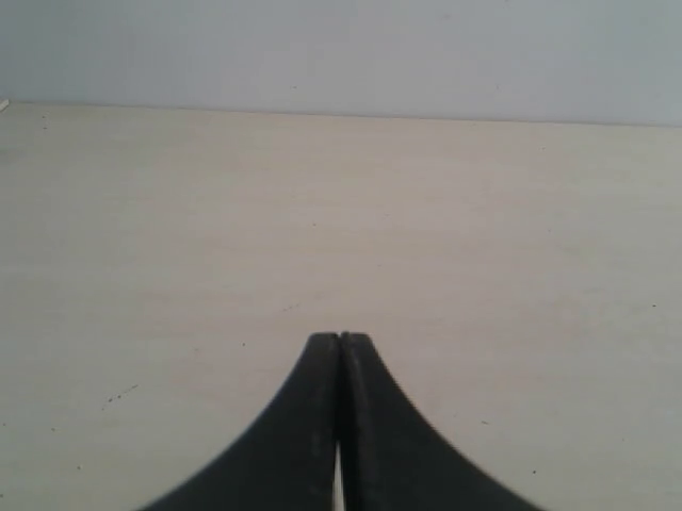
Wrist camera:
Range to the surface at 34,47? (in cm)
61.5
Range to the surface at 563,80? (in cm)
65.5
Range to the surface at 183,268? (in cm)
41.3
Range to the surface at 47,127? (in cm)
60.6
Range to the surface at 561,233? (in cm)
47.3
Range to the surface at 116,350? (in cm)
34.4
